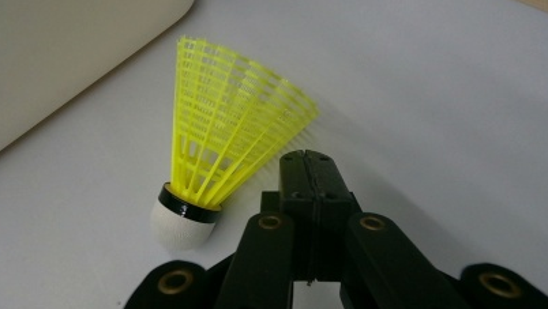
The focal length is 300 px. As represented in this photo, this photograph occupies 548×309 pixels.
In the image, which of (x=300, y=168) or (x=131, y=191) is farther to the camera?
(x=131, y=191)

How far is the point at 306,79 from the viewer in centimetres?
16.3

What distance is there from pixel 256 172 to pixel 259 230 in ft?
0.244

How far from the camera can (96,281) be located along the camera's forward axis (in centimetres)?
13.9

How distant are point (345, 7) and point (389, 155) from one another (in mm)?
101

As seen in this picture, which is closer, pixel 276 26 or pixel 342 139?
pixel 342 139

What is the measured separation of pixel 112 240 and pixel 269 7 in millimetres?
166

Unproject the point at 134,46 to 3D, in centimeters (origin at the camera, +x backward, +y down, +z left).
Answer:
(-18.3, -6.7, 8.7)

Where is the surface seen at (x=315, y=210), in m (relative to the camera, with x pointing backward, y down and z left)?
(-0.076, 0.014, -0.011)

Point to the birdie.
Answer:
[224, 146]

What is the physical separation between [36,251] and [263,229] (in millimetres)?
151

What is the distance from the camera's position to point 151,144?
6.52 inches

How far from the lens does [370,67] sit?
0.158m

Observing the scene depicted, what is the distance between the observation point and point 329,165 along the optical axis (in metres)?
0.095

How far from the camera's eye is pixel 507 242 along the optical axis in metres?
0.111

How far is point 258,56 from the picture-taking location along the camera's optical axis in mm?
177

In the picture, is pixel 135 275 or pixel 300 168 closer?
pixel 300 168

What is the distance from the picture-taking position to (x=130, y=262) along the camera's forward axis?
140 mm
